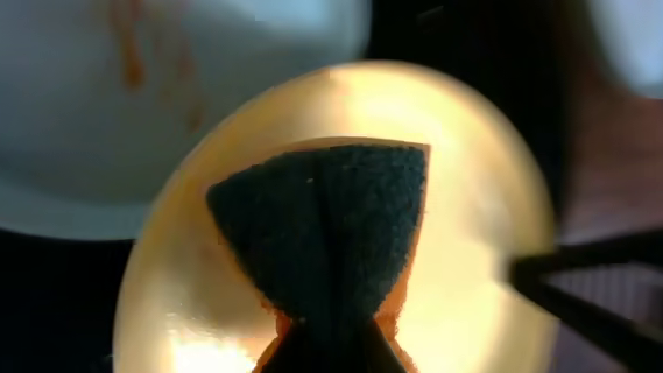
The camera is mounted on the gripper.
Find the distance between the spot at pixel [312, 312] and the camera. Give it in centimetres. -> 8.2 cm
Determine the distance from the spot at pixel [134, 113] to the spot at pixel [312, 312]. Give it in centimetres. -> 11.7 cm
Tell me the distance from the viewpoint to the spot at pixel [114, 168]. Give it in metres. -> 0.148 m
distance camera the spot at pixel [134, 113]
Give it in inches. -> 6.0 in
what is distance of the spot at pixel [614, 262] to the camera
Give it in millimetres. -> 150 mm
